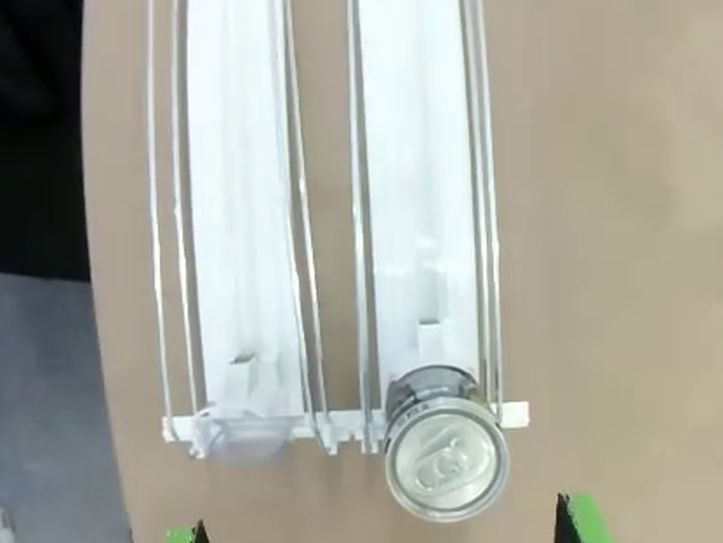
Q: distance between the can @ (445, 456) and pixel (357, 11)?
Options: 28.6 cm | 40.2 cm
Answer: 28.6 cm
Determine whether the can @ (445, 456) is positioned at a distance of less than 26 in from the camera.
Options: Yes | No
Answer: Yes
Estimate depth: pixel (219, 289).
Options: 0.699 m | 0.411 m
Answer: 0.411 m
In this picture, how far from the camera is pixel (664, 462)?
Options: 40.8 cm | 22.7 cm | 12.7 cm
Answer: 40.8 cm
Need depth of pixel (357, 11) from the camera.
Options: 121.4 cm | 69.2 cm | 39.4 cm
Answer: 39.4 cm
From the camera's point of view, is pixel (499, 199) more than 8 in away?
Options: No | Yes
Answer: Yes
